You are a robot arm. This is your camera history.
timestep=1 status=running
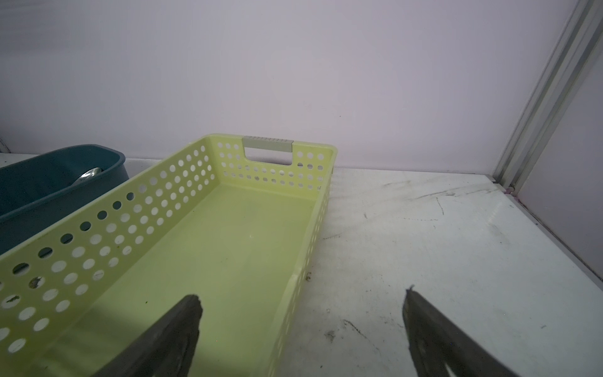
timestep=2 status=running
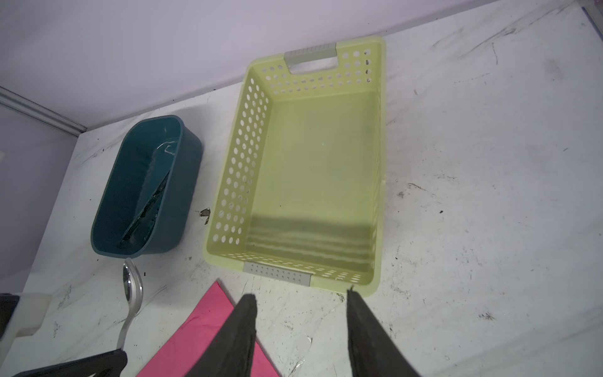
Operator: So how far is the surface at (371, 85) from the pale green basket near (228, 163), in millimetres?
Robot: 249 mm
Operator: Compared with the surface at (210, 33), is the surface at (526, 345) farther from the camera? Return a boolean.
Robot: False
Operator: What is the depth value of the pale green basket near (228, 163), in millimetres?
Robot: 302 mm
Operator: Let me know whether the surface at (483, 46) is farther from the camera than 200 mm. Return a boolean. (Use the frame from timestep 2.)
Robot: True
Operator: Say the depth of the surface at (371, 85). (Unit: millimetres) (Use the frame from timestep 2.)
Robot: 337 mm
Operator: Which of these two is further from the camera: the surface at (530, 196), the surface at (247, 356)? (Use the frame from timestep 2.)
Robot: The surface at (530, 196)
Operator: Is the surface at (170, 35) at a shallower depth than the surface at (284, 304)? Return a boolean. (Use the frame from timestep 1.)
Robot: False
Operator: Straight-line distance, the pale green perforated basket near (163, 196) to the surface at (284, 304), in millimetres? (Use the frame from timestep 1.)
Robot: 225 mm
